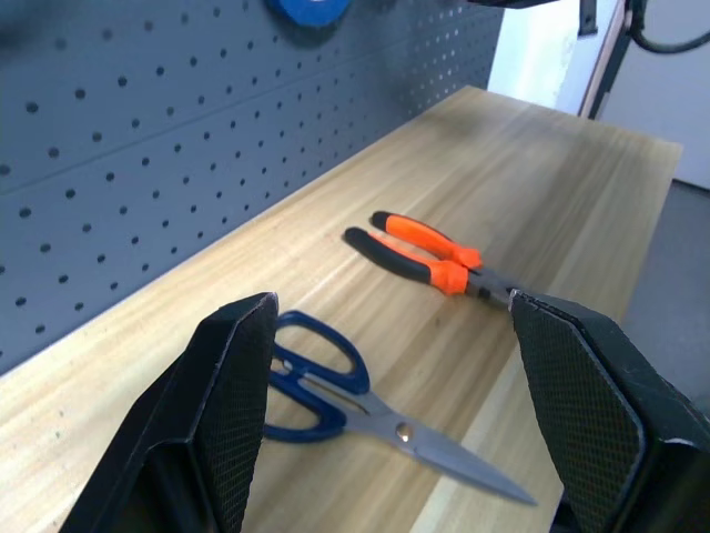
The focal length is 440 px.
The estimated depth of pixel (x=505, y=267) from the camera is 35 centimeters.
Measured from the camera, pixel (x=369, y=282) is 33 centimeters away.
The distance from the camera to pixel (x=120, y=130) is 25 centimeters.
Relative to the camera, pixel (x=271, y=202) sits at a depth of 39 centimeters.
